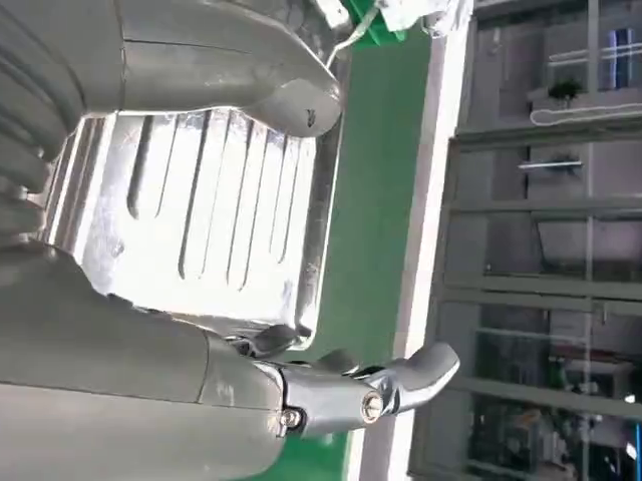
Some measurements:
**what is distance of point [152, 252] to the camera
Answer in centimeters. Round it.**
Close to 26 centimeters.

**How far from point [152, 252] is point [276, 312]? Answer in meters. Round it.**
0.12 meters

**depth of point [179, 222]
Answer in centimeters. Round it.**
Depth: 27 centimeters.

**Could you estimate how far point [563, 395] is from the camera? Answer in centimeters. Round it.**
About 230 centimeters from the camera.

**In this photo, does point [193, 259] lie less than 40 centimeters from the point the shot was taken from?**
Yes

